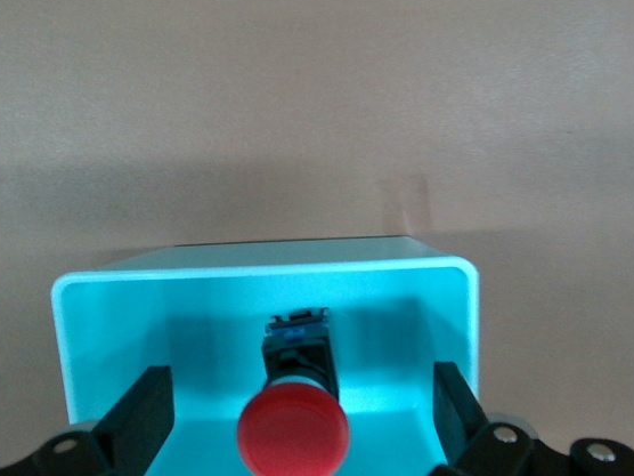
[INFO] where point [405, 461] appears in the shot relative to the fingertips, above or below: below
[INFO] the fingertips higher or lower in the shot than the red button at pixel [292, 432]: higher
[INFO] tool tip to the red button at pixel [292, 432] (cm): 2.0
